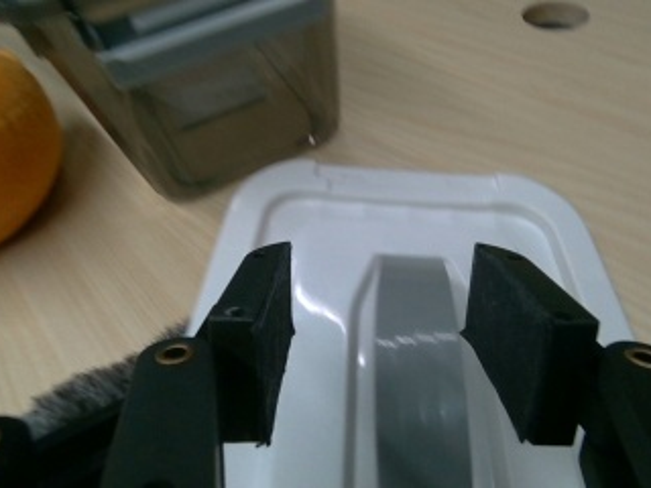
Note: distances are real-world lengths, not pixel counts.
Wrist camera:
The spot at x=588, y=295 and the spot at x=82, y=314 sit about 10 inches from each other.
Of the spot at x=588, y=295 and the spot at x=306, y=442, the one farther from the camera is the spot at x=588, y=295.
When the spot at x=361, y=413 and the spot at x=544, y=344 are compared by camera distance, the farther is the spot at x=361, y=413.
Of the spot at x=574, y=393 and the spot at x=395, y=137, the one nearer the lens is the spot at x=574, y=393.
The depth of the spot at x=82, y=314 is 9 inches.
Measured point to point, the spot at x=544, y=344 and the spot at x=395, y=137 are 9 inches apart.
